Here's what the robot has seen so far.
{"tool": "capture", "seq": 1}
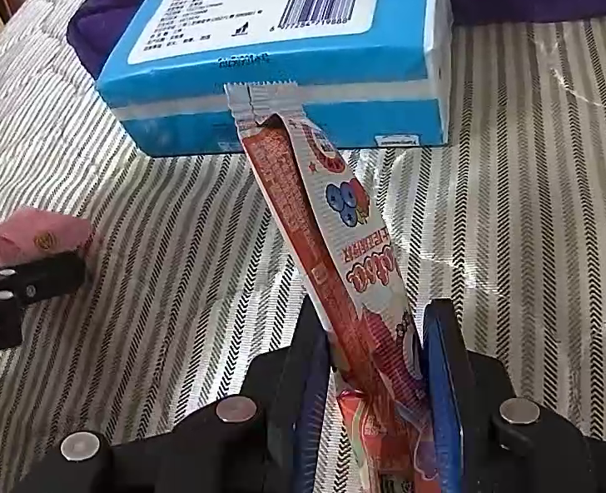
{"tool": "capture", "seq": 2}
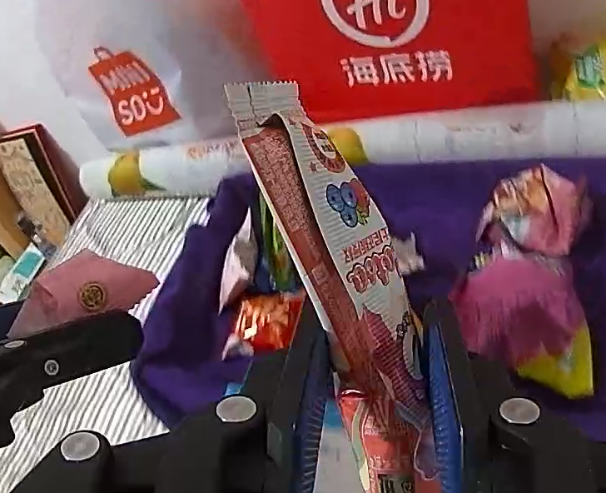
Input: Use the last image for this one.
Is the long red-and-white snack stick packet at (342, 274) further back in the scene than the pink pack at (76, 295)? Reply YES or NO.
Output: NO.
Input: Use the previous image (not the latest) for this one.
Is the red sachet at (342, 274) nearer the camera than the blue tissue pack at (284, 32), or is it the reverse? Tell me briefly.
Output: Looks like the red sachet.
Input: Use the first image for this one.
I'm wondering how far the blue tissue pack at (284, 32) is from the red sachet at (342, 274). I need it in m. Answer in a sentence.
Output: It comes to 0.113 m.
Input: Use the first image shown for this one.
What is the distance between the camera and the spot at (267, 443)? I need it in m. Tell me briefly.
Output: 0.080 m.
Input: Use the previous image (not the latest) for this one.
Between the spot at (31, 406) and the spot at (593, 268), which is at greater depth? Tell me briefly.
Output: Looks like the spot at (31, 406).
